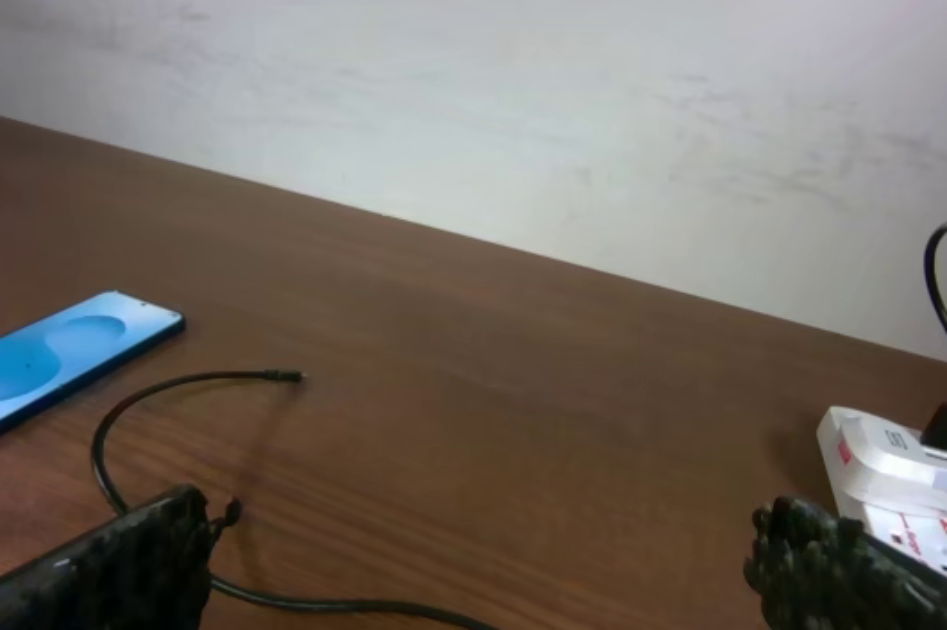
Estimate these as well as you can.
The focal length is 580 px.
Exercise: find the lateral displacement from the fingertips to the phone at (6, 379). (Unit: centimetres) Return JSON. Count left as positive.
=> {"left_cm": 28.3}
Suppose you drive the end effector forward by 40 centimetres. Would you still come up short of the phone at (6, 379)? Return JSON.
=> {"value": false}
